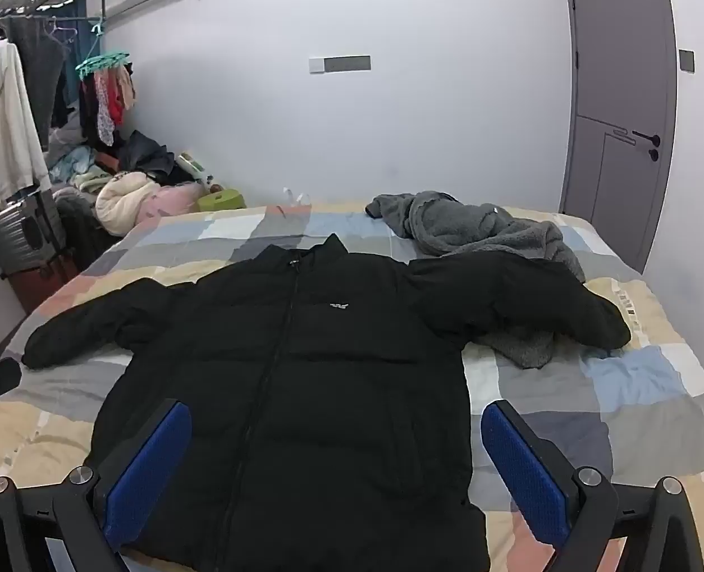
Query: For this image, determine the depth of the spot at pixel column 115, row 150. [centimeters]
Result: 166.3 centimeters.
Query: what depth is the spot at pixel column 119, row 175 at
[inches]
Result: 64.4 inches.
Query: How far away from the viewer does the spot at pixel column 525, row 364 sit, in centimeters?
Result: 51.6 centimeters.
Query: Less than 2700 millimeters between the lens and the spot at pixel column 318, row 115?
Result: Yes.
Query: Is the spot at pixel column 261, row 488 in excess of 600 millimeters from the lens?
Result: No.
